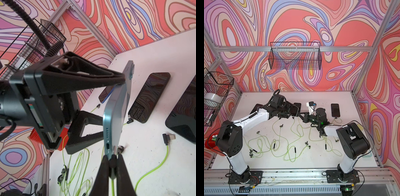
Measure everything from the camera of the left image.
The depth of the port located at (107, 145) is 9.2cm.
Out of the mid phone located at (150, 96) and pixel (68, 33), closest to the camera is the mid phone located at (150, 96).
The distance between the lens and the loose plug located at (166, 138) is 19.8cm.
Comparing pixel (195, 66) with pixel (138, 11), the object at greater depth is pixel (138, 11).
